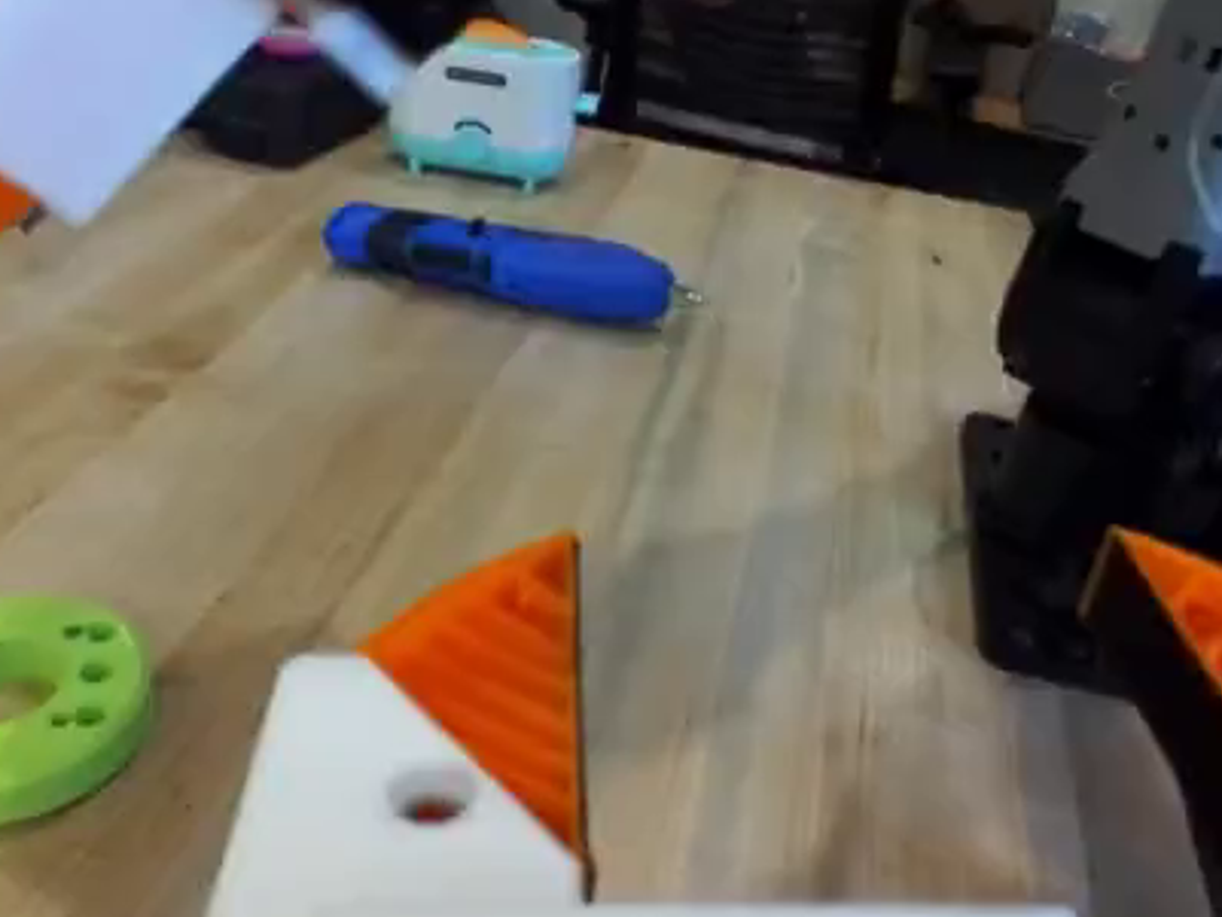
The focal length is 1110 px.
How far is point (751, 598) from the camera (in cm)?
45.6
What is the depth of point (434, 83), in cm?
76.6
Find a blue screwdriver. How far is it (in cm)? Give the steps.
Location: (577, 278)
Edges: (323, 234), (696, 297)
Span in pixels = √((696 − 323)² + (297 − 234)²) = 378 px
Real span ≈ 22.8 cm
Distance = focal length × real span ÷ span in pixels = 1110 × 22.8 ÷ 378 = 67.0 cm
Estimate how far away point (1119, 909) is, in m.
0.350
